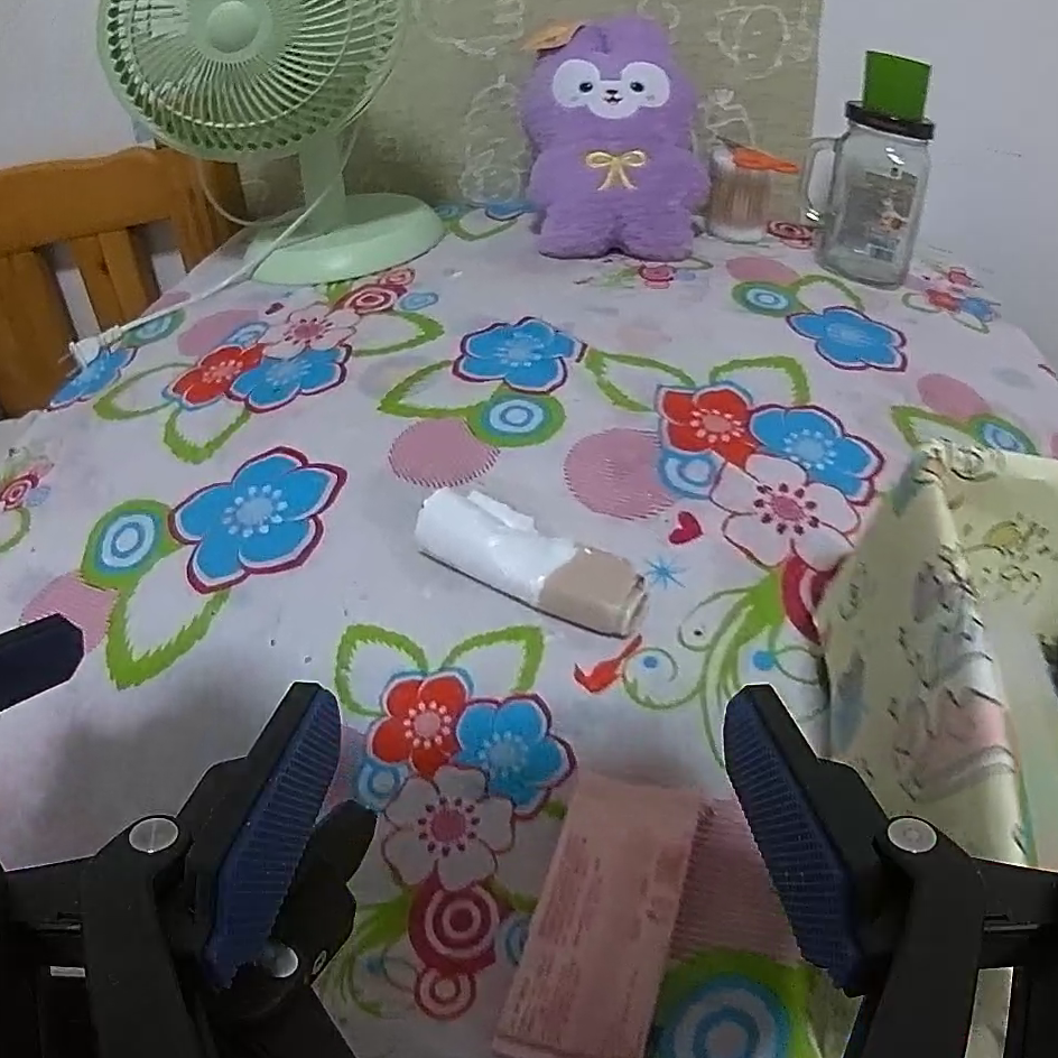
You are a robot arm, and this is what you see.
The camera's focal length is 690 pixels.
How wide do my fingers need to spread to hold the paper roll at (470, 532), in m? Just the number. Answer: 0.028
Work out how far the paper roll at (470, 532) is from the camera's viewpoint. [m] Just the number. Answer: 0.270
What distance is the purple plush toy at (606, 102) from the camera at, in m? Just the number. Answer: 0.454
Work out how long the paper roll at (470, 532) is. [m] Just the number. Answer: 0.097
